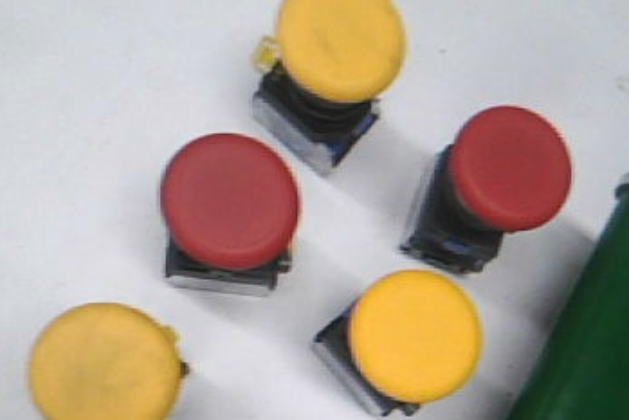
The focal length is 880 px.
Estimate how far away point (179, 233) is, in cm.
23.9
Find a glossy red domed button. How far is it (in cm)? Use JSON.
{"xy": [510, 175], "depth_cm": 26.1}
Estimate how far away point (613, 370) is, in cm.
26.8
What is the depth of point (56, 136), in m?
0.305
